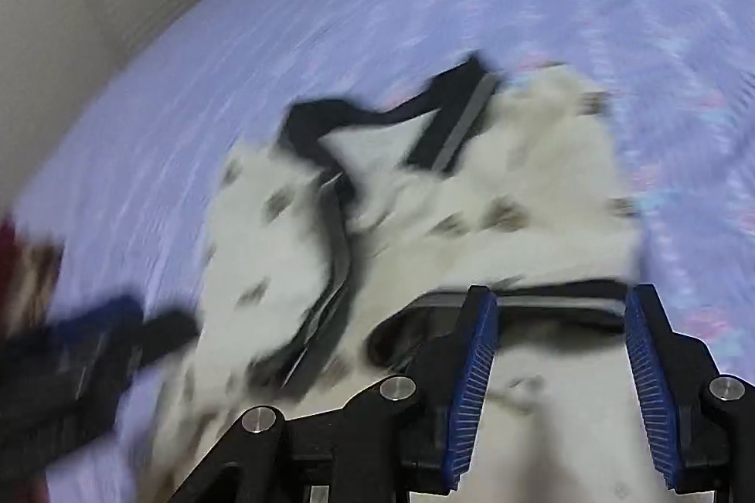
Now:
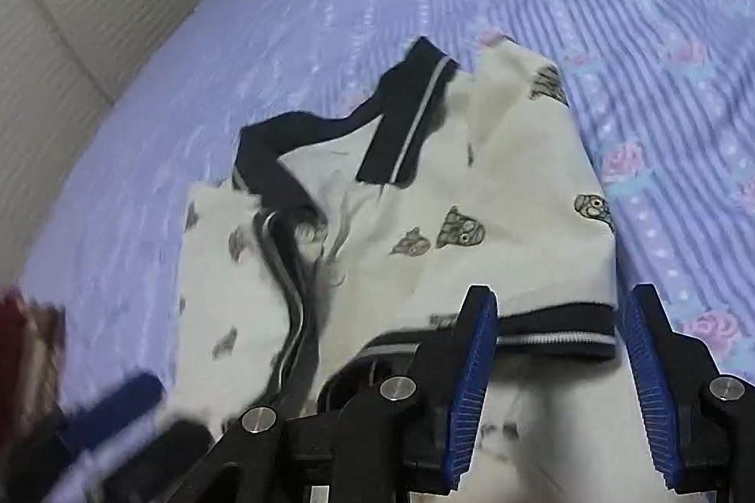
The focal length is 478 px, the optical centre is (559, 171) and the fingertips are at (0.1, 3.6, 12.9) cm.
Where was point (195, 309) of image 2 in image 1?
[224, 257]
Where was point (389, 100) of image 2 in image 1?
[443, 100]
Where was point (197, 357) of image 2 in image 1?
[222, 300]
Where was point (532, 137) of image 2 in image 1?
[574, 148]
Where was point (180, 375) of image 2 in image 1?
[199, 317]
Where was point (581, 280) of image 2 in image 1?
[607, 264]
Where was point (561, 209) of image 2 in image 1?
[593, 208]
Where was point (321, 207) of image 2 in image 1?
[361, 187]
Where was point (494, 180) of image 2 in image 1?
[535, 181]
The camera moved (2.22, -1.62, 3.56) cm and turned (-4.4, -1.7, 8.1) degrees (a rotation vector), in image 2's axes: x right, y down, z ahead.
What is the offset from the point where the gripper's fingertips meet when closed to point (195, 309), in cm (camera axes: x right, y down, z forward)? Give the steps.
In image 1: (224, 257)
Lens distortion: too large to triangulate
Depth ≈ 21.9 cm
Right of the camera ≈ -22.2 cm
Down from the camera ≈ 8.4 cm
From the fingertips = (right, down, depth) - fingertips = (-22.2, 8.4, 21.9) - (0.1, 3.6, 12.9) = (-22.3, 4.8, 9.0) cm
Would closing now pinch that exact spot? no
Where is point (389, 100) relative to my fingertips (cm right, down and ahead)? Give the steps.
In image 1: (443, 100)
Lens distortion: too large to triangulate
Depth ≈ 26.3 cm
Right of the camera ≈ -9.8 cm
Down from the camera ≈ -4.1 cm
From the fingertips = (right, down, depth) - fingertips = (-9.8, -4.1, 26.3) - (0.1, 3.6, 12.9) = (-9.9, -7.7, 13.4) cm
Would closing now pinch that exact spot? no
